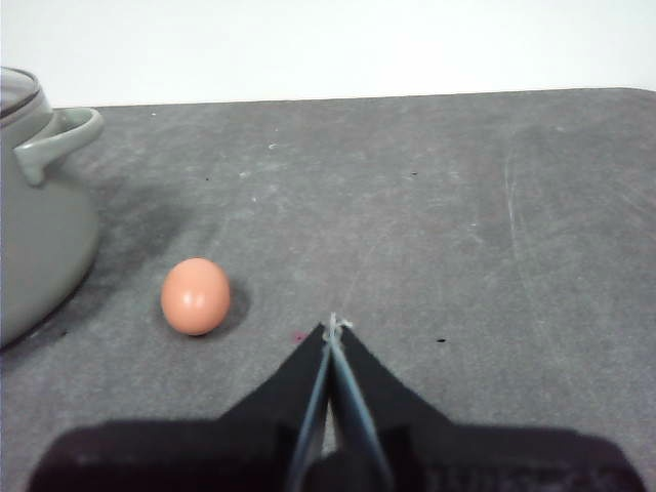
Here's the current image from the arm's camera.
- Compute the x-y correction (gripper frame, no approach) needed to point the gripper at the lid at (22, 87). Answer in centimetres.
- It's 21.9cm left and 5.8cm up in the gripper's frame.
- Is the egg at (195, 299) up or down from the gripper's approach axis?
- You'd move down.
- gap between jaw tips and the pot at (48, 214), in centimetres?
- Close to 24.0cm.
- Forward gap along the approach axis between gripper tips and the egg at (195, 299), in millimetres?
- 135mm.
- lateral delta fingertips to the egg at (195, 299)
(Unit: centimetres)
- My estimate is 8.5cm left.
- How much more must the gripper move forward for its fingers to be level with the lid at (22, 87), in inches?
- Approx. 8.9in.
